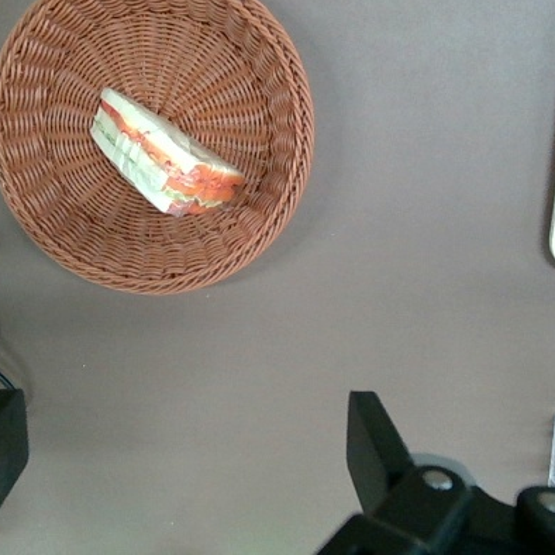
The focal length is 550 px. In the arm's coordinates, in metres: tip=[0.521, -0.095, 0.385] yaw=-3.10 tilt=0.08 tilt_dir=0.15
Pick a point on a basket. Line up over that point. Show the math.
Basket: at (166, 33)
Where the gripper would land: (248, 213)
Gap right in the image ≈ -0.075 m
Gap up in the image ≈ 0.165 m
Image right, in the arm's axes = (cos(yaw), sin(yaw)) = (cos(-3.10), sin(-3.10)) = (-0.999, -0.042)
Image up, in the arm's axes = (-sin(yaw), cos(yaw)) = (0.042, -0.999)
Move = gap right × image right + gap up × image up = -0.075 × (-0.999, -0.042) + 0.165 × (0.042, -0.999) = (0.082, -0.162) m
New position = tip + move = (0.521, -0.095) + (0.082, -0.162) = (0.603, -0.257) m
Length of the move = √(0.082² + (-0.162)²) = 0.182 m
Already lined up (within 0.02 m)? 0.182 ≥ 0.02, so no
